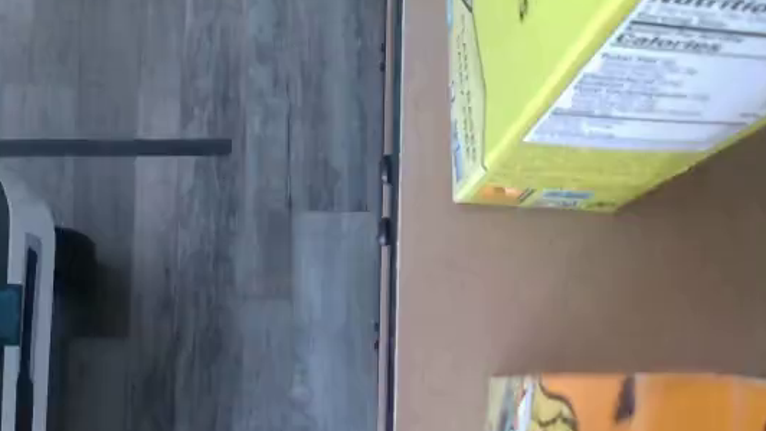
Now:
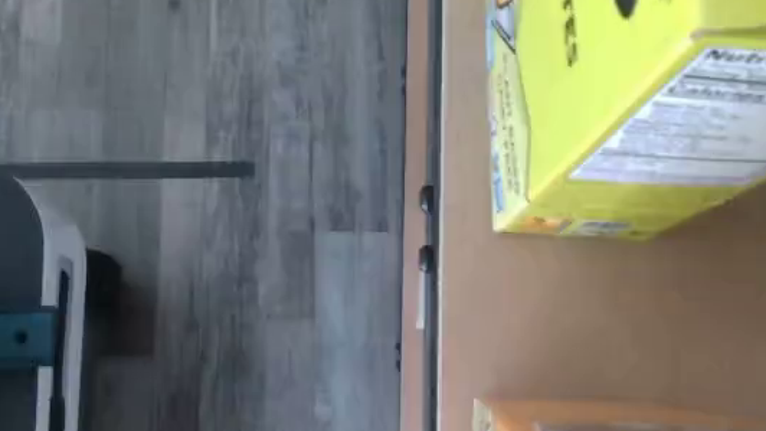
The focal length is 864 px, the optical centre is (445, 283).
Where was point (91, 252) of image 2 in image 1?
[62, 231]
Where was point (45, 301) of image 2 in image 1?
[10, 280]
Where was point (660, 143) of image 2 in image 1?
[614, 102]
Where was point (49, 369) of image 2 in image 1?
[16, 349]
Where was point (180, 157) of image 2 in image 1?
[155, 135]
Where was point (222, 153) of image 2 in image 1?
[198, 130]
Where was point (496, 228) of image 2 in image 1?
[455, 199]
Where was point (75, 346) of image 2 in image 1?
[44, 326]
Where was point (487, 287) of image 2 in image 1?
[447, 260]
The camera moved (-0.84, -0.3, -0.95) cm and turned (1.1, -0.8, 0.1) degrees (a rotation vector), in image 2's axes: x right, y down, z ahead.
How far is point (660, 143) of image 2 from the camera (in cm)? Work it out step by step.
Match in image 1: (614, 102)
Lens distortion: small
With the camera's turn undone = (614, 102) rotated by (-1.1, 0.8, -0.1) degrees = (626, 118)
Disparity in x = 626 - 660 = -34 px
Pixels from centre = 626 - 445 = 181 px
Depth = (focal length × move right - pixels from centre × move ahead) / disparity = (864 × (-0.84) - 181 × (-0.95)) / (-34) = (-725.76 - (-171.95)) / (-34) = -553.81 / (-34) = 16.3 cm
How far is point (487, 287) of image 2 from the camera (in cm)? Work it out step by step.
Match in image 1: (447, 260)
Lens distortion: small
With the camera's turn undone = (447, 260) rotated by (-1.1, 0.8, -0.1) degrees = (459, 277)
Disparity in x = 459 - 487 = -28 px
Pixels from centre = 459 - 445 = 14 px
Depth = (focal length × move right - pixels from centre × move ahead) / disparity = (864 × (-0.84) - 14 × (-0.95)) / (-28) = (-725.76 - (-13.3)) / (-28) = -712.46 / (-28) = 25.4 cm
